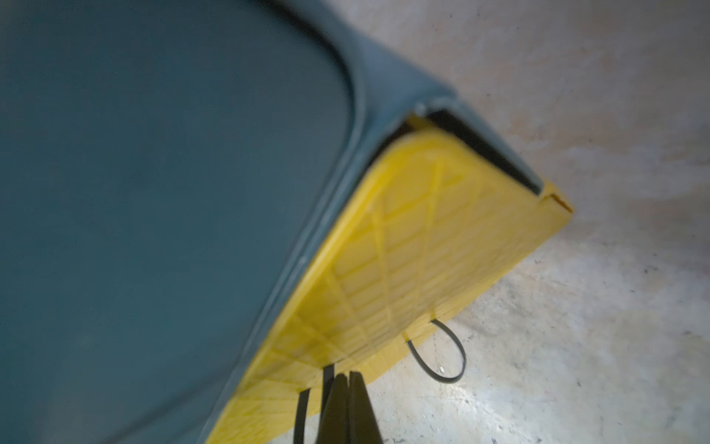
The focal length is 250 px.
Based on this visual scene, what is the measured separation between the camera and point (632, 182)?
4.53 inches

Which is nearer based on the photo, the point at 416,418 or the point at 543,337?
the point at 543,337

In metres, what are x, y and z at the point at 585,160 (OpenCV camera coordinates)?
(0.120, -0.035, 0.126)

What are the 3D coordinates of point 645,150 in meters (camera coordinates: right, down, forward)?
(0.133, -0.035, 0.112)

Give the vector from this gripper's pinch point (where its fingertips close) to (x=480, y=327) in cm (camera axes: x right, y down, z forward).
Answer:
(8.4, 0.7, 6.8)

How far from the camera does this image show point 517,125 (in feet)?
0.488

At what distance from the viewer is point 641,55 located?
114 millimetres

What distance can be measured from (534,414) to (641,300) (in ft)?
0.259

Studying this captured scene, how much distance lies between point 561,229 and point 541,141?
4.7 cm

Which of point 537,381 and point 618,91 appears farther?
point 537,381

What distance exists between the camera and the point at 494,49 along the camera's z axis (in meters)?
0.159

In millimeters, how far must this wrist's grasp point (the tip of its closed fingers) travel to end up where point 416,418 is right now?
143

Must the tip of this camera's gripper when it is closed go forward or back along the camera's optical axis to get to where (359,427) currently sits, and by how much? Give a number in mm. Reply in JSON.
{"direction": "back", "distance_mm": 29}

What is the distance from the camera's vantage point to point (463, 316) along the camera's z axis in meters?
0.171

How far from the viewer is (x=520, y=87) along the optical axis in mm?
148

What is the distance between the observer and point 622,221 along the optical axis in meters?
0.117

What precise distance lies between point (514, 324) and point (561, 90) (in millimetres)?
125

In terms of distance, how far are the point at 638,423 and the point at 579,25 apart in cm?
18.2

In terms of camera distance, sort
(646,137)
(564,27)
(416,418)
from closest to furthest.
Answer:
1. (646,137)
2. (564,27)
3. (416,418)

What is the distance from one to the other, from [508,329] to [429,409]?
3.43 inches

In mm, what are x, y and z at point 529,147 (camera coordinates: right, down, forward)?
(104, -46, 144)

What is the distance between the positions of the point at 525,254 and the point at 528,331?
0.043 m

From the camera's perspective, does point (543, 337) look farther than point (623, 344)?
Yes

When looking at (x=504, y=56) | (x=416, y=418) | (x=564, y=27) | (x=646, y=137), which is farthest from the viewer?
(x=416, y=418)

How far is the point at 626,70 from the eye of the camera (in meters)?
0.117

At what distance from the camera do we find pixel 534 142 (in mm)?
142

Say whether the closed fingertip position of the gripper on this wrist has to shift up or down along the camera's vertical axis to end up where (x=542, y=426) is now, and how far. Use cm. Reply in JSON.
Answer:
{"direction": "down", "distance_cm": 5.0}
